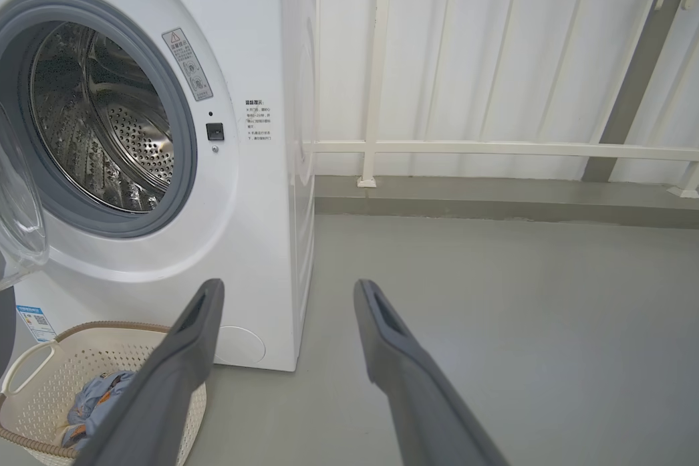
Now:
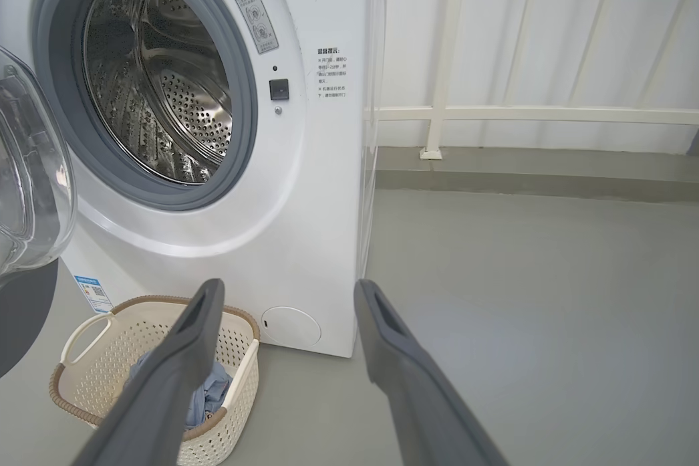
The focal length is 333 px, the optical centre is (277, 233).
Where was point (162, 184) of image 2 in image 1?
[108, 213]
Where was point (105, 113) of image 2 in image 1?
[51, 144]
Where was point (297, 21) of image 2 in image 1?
[228, 76]
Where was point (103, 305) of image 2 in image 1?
[46, 335]
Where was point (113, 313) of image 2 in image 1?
[57, 341]
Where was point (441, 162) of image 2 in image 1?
[375, 189]
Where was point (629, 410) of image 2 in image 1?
[532, 403]
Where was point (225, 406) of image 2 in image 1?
hidden
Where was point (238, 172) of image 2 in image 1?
[181, 201]
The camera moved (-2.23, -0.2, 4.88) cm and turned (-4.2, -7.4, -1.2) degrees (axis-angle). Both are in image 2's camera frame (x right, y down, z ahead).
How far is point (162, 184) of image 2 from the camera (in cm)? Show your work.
Match in image 1: (108, 213)
Lens distortion: small
Corrected for the turn = (108, 213) rotated by (4.2, 7.4, 1.2) degrees = (159, 187)
Shift in x = 159 − 162 = -3 px, too small to triangulate
Estimated depth ≈ 52.5 cm
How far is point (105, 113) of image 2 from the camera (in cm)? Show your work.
Match in image 1: (51, 144)
Lens distortion: small
Corrected for the turn = (51, 144) rotated by (4.2, 7.4, 1.2) degrees = (107, 121)
Shift in y = 121 − 113 = 8 px, too small to triangulate
Estimated depth ≈ 53.4 cm
